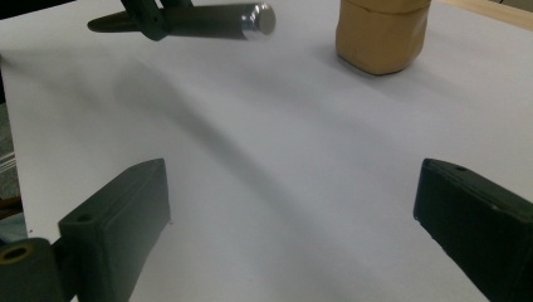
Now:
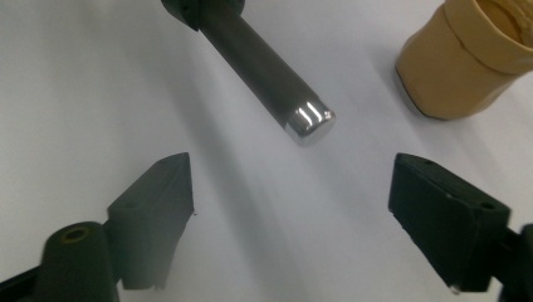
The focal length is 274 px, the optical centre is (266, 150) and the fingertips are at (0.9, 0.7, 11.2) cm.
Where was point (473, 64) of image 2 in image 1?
[383, 18]
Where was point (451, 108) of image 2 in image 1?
[393, 58]
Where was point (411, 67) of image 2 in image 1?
[346, 45]
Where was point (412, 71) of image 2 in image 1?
[348, 47]
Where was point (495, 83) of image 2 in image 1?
[412, 23]
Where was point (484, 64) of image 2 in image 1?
[391, 13]
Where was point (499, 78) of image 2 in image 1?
[411, 18]
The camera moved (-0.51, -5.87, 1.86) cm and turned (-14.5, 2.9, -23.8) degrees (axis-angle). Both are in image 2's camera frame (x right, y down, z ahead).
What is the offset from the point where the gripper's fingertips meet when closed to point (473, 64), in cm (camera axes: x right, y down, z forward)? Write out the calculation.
In image 1: (383, 18)
Lens distortion: small
Without the rotation = (383, 18) rotated by (14.5, -2.9, 23.8) degrees = (446, -6)
Disparity in y = -6 − 64 = -70 px
Pixels from centre = -6 − 150 = -156 px
Depth = (focal length × move down − pixels from centre × move ahead) ÷ disparity = (274 × (-5.87) − (-156) × 1.86) ÷ (-70) = (-1608.38 − (-290.16)) ÷ (-70) = -1318.22 ÷ (-70) = 18.8 cm
Right of the camera = (x − centre x) × depth ÷ focal length = (473 − 266) × 18.8 ÷ 274 = 14.2 cm
Down from the camera = (y − centre y) × depth ÷ focal length = (64 − 150) × 18.8 ÷ 274 = -5.9 cm
Offset = (right, down, depth) − fingertips = (14.2, -5.9, 18.8) − (0.9, 0.7, 11.2) = (13.3, -6.6, 7.6) cm
Between the fingers? no
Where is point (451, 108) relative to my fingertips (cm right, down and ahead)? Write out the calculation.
In image 1: (393, 58)
Lens distortion: small
Without the rotation = (393, 58) rotated by (14.5, -2.9, 23.8) degrees = (431, 42)
Disparity in y = 42 − 108 = -66 px
Pixels from centre = 42 − 150 = -108 px
Depth = (focal length × move down − pixels from centre × move ahead) ÷ disparity = (274 × (-5.87) − (-108) × 1.86) ÷ (-66) = (-1608.38 − (-200.88)) ÷ (-66) = -1407.5 ÷ (-66) = 21.3 cm
Right of the camera ≈ 14.5 cm
Down from the camera ≈ -3.3 cm
Offset = (right, down, depth) − fingertips = (14.5, -3.3, 21.3) − (0.9, 0.7, 11.2) = (13.6, -4.0, 10.1) cm
Between the fingers? no
